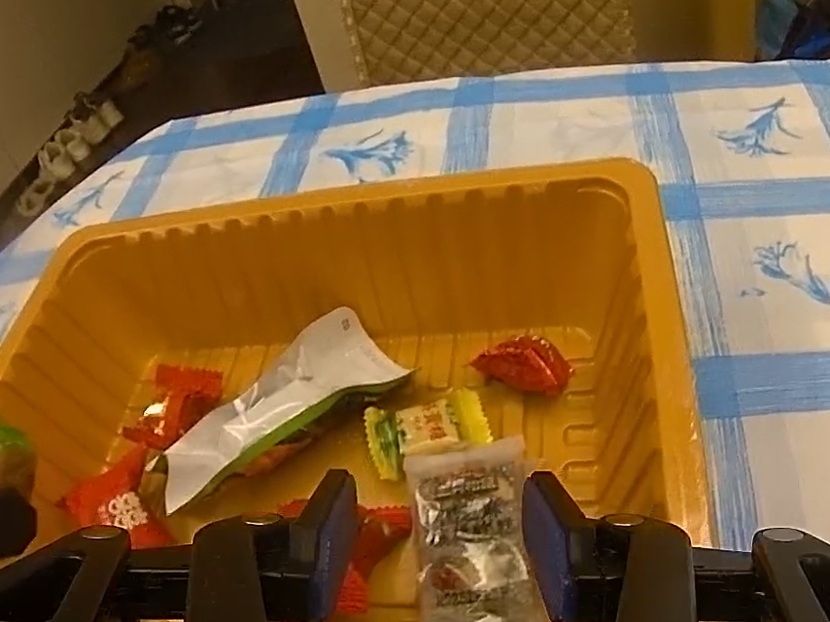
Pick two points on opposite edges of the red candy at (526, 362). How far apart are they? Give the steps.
True size ≈ 3.2 cm
Opposite edges: (489, 346), (567, 379)
Apparent size = √((567 − 489)² + (379 − 346)²) = 85 px
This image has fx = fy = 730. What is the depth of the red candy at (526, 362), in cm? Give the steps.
Distance = focal length × true size / apparent size = 730 × 3.2 / 85 = 27.5 cm
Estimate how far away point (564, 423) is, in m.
0.273
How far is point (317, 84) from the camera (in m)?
2.228
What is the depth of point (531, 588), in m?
0.210
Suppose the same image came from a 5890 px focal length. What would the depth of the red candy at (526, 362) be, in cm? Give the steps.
Distance = focal length × true size / apparent size = 5890 × 3.2 / 85 = 221.7 cm
